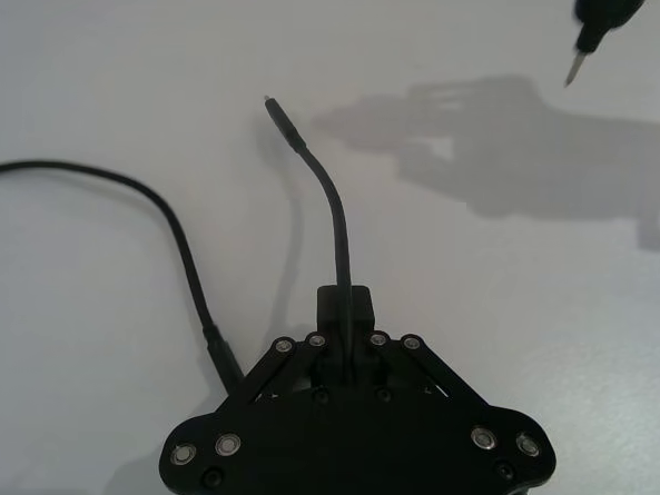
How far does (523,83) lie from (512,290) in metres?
0.137

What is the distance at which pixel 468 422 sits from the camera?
0.106 metres

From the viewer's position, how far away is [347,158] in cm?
23.5

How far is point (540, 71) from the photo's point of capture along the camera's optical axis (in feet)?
0.872

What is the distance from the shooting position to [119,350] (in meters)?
0.196

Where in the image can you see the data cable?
(336,213)

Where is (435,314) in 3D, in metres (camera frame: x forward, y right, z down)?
(0.193, 0.047, 0.030)

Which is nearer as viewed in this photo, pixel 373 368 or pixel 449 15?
pixel 373 368

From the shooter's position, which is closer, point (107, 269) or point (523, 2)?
point (107, 269)

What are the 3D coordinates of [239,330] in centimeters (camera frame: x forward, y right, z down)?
(19.3, -4.0, 3.7)

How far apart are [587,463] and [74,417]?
210mm

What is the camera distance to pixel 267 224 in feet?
0.711

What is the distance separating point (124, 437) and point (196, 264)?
0.080 meters

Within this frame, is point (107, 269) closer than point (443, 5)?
Yes

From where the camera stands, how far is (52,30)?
0.285 metres

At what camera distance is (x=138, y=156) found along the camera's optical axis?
0.781 ft

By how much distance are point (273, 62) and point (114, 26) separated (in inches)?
4.46

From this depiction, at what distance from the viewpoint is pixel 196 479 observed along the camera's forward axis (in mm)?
93
